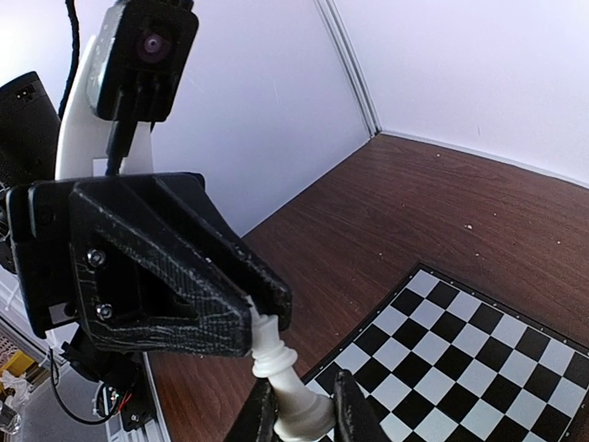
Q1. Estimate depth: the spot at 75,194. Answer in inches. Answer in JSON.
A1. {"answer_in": 3.5}

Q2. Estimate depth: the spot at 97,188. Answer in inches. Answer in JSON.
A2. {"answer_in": 3.7}

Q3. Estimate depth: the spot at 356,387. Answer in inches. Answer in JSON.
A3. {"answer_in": 3.1}

